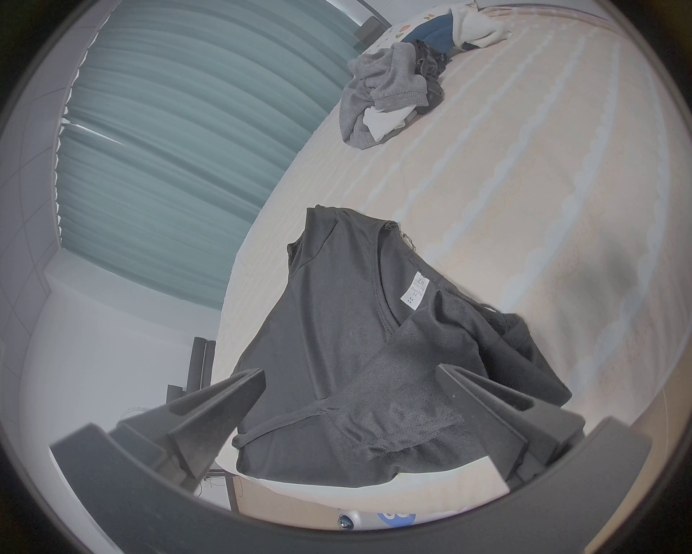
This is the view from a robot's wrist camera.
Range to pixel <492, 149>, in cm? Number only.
14.3

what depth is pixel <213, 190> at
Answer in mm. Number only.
1281

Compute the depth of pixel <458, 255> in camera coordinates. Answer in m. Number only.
0.151

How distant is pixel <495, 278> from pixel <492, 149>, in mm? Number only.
146

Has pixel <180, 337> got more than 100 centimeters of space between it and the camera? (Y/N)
Y

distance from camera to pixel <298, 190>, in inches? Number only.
24.6

